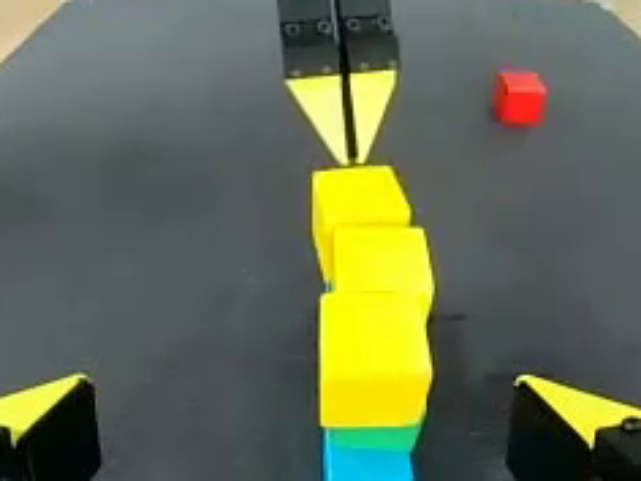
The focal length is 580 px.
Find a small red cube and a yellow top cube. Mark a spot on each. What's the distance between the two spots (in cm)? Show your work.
Small red cube: at (520, 96), depth ≈ 40.3 cm
Yellow top cube: at (376, 259), depth ≈ 18.1 cm
Gap in the image plane ≈ 15.5 cm
Depth gap = 40.3 - 18.1 = 22.2 cm
Straight-line distance = √(gap in the image plane² + depth gap²) = √(15.5² + 22.2²) = 27.1 cm
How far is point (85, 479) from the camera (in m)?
0.10
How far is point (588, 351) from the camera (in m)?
0.25
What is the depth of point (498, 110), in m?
0.42
